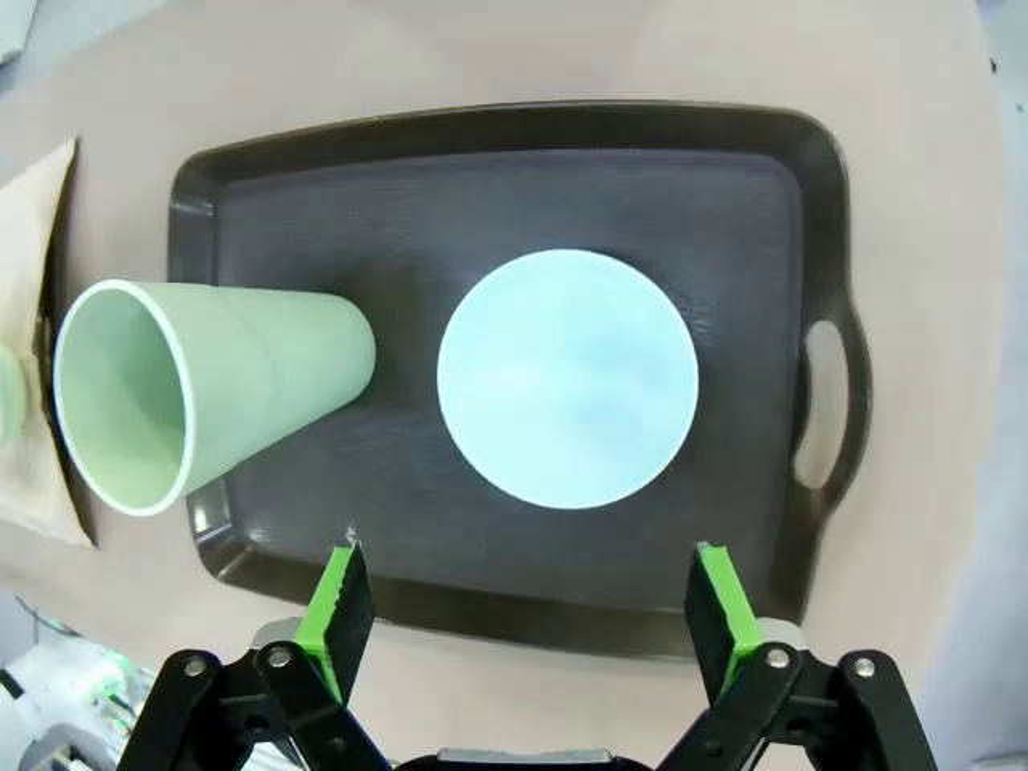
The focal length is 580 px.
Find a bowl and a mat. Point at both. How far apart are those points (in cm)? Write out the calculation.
Bowl: pixel (567, 378), depth ≈ 25.7 cm
Mat: pixel (39, 320), depth ≈ 36.2 cm
Difference in the image plane ≈ 42.4 cm
Depth difference = 36.2 − 25.7 = 10.5 cm
Total distance = √(difference in the image plane² + depth difference²) = √(42.4² + 10.5²) = 43.7 cm
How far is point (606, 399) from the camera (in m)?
0.255
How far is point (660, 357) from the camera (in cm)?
24.3
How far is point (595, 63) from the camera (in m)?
0.272
